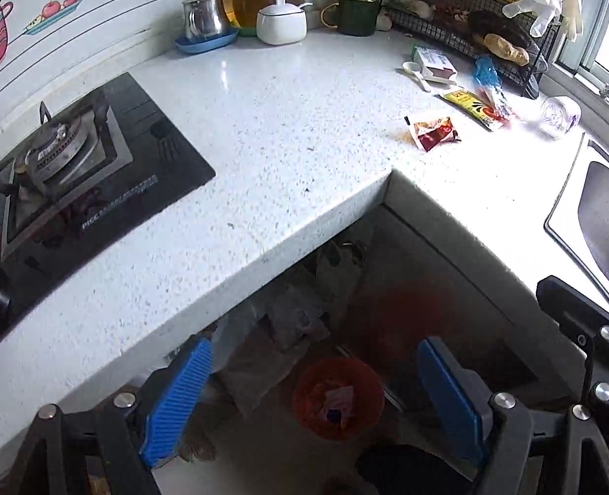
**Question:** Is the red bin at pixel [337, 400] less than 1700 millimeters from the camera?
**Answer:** yep

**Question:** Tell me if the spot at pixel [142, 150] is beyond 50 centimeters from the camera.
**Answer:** nope

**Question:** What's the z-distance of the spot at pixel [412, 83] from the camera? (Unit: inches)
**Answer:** 14.5 inches

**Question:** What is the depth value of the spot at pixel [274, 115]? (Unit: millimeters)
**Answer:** 313 millimeters

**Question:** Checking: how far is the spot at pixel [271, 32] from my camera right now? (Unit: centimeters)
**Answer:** 41.5 centimeters

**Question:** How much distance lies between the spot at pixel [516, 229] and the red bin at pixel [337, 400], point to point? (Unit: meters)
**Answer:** 0.714 meters

